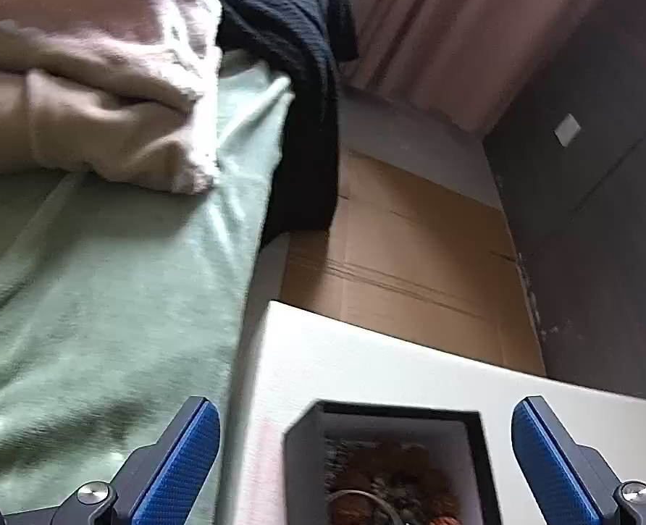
Please report the distance between the lens and the box at (396,517). (Unit: inches) Reply in plain English.
8.2 inches, roughly.

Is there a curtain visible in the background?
Yes, a curtain is visible in the background.

Hey, which is nearer the camera, the surface at (601,14) or the surface at (282,517)? Reply in plain English.
The nearer one is the surface at (282,517).

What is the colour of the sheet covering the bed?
The sheet is pale green.

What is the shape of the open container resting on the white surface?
The open container is rectangular.

Compare the depth of the surface at (255,38) and the surface at (563,318). Which is farther? Reply in plain English.
The surface at (563,318), by depth.

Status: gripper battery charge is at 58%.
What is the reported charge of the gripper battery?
58%

